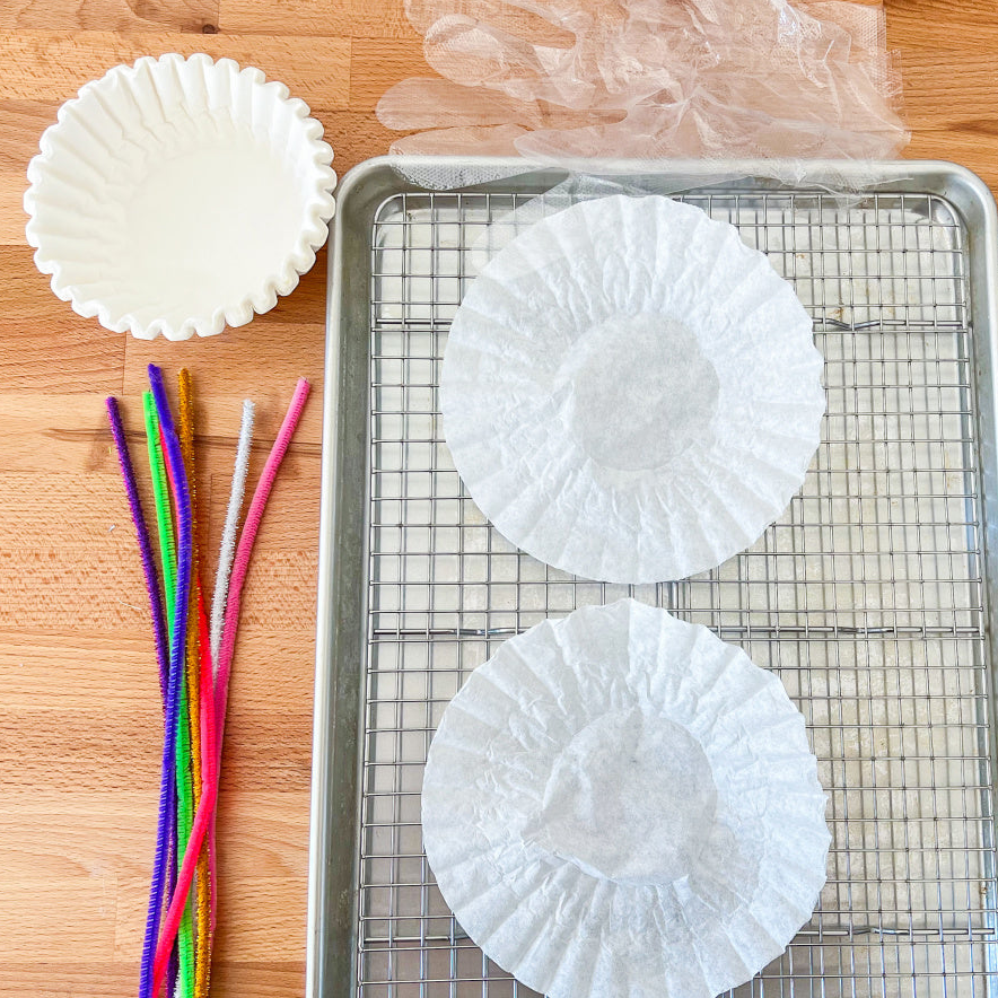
distance camera to the coffee filter on rack at (624,813) - 60.6 centimetres
the pink pipe cleaner at (221,677) to the coffee filter on rack at (624,813) straight line - 20.0 centimetres
the pink pipe cleaner at (221,677) z-depth - 63.7 centimetres
the spot at pixel (177,684) depth - 63.0 centimetres
